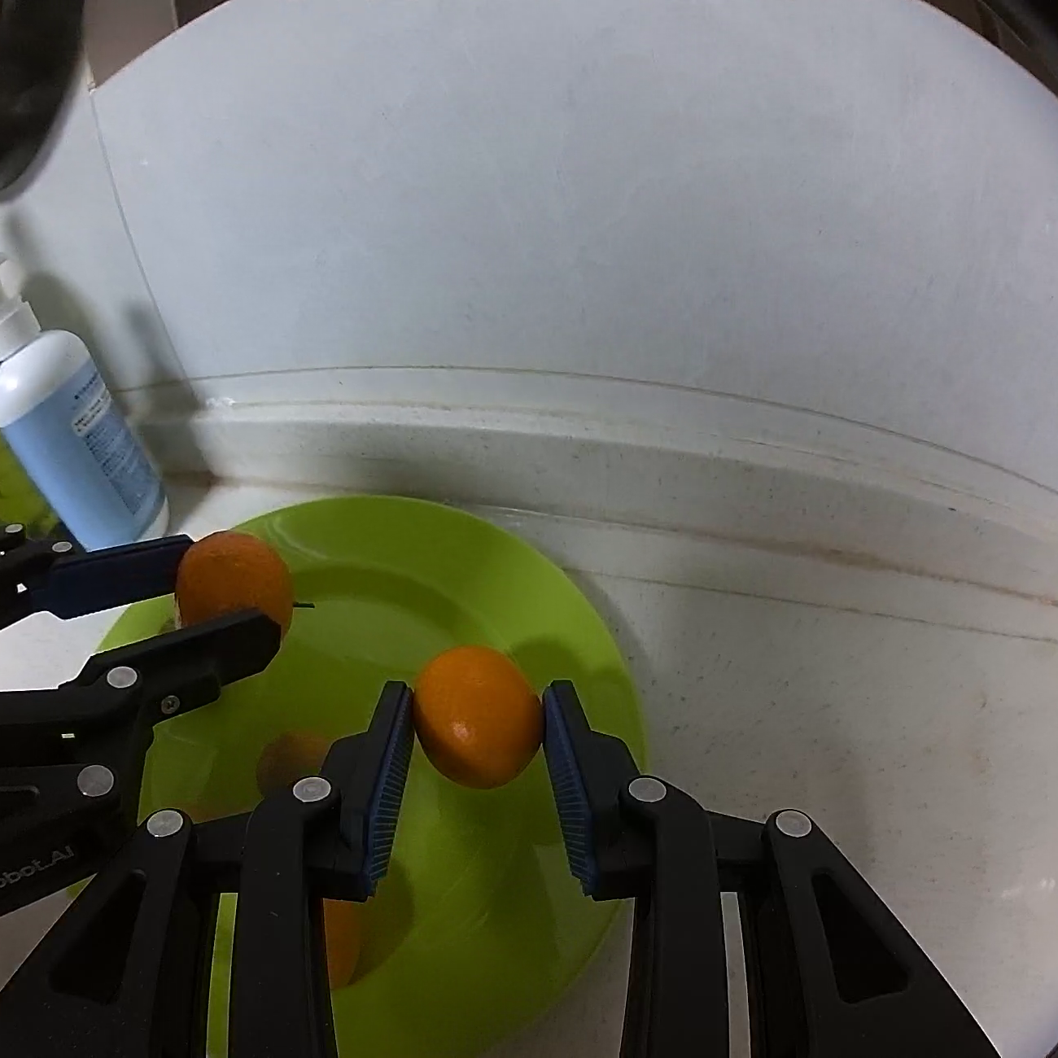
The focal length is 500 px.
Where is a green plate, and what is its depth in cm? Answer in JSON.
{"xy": [476, 927], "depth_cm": 11.2}
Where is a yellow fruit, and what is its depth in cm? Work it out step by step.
Pixel: (476, 706)
Opposite edges: (424, 750), (528, 683)
Size in pixels = sqrt((528 - 424)^2 + (750 - 683)^2) = 124 px
Real size ≈ 2.9 cm
Depth = focal length * real size / size in pixels = 500 * 2.9 / 124 = 11.7 cm
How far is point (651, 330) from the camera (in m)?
0.162
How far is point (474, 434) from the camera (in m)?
0.204
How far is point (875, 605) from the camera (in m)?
0.171
